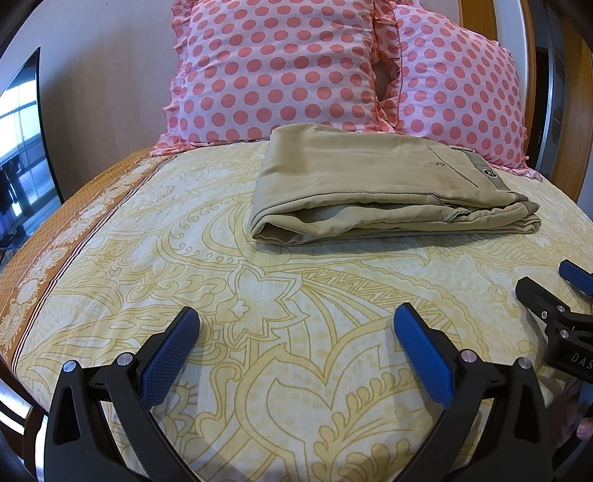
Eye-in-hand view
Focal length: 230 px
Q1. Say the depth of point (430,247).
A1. 15.8 centimeters

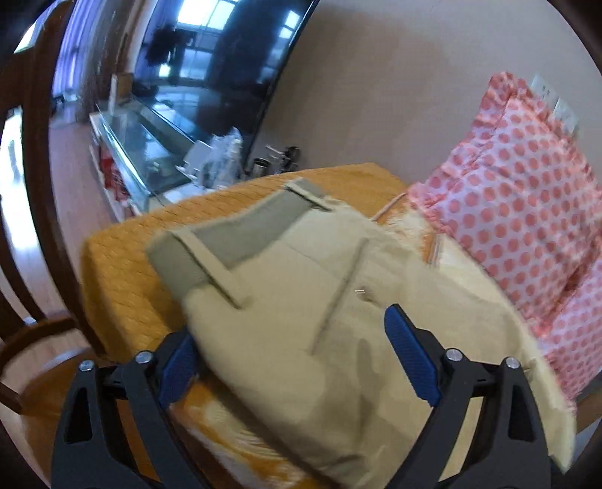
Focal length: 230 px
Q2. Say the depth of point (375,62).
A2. 44.1 centimeters

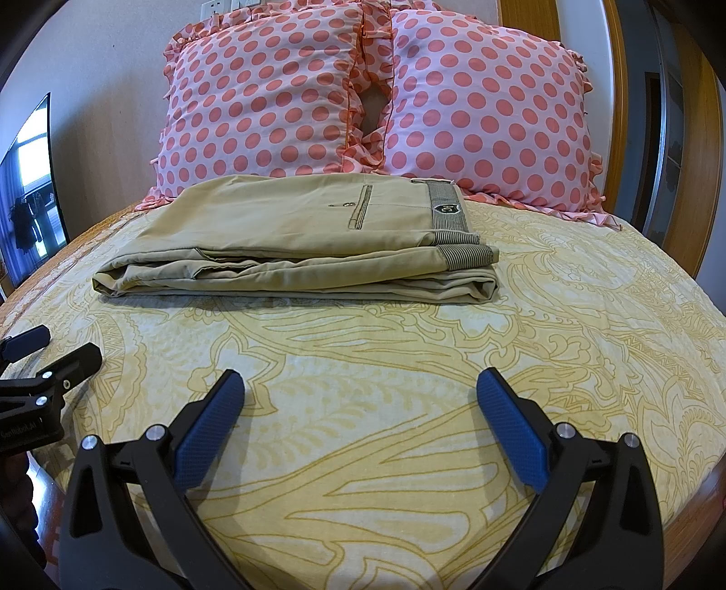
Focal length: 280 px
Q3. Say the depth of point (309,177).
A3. 30.0 centimeters

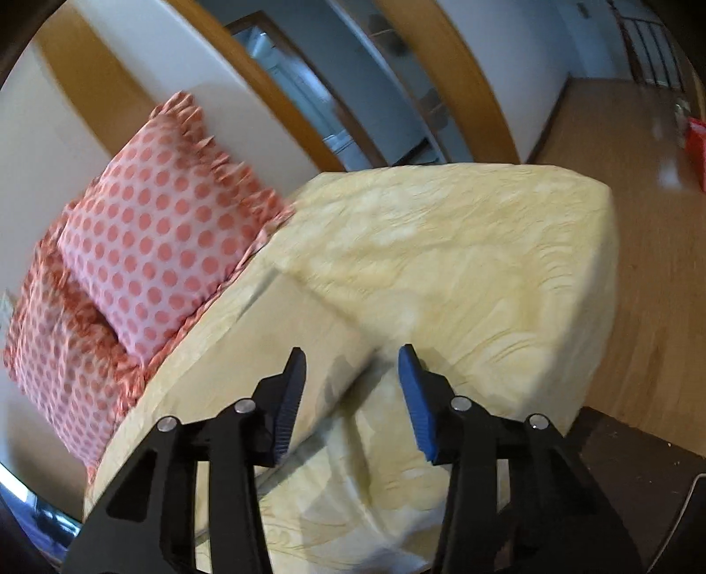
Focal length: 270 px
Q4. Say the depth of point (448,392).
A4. 8.0 centimeters

